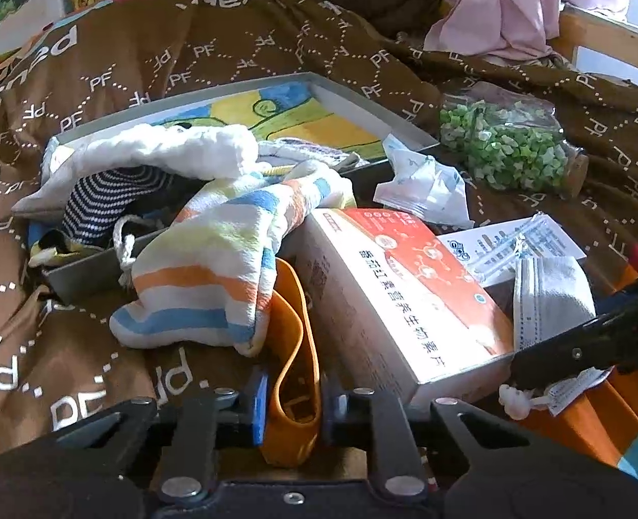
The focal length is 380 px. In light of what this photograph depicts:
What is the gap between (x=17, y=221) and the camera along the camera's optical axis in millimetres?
239

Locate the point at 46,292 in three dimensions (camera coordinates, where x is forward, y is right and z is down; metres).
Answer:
(0.219, -0.191, 0.021)

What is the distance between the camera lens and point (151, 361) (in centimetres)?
18.9

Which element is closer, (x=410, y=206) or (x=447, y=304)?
(x=447, y=304)

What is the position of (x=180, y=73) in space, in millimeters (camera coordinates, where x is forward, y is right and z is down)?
(486, -196, -276)

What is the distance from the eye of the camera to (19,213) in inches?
9.15

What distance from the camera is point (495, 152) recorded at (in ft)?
1.069

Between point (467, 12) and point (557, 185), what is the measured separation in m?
0.398

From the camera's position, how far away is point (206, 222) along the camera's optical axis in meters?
0.189

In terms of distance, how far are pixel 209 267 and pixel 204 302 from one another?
0.019m

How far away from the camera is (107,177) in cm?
23.8

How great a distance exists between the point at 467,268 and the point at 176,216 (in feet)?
0.645

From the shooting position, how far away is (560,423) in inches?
6.24

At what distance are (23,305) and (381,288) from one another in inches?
8.96

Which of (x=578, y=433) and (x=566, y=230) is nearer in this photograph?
(x=578, y=433)

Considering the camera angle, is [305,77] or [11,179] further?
[305,77]

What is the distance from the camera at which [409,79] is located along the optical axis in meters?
0.506

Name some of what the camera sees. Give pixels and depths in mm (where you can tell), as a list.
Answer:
- striped cloth (212, 260): 188 mm
- orange band (293, 356)
- white quilted cloth (167, 147): 228 mm
- orange-and-white box (396, 280): 192 mm
- grey tray (86, 267): 223 mm
- dark striped sock (105, 198): 230 mm
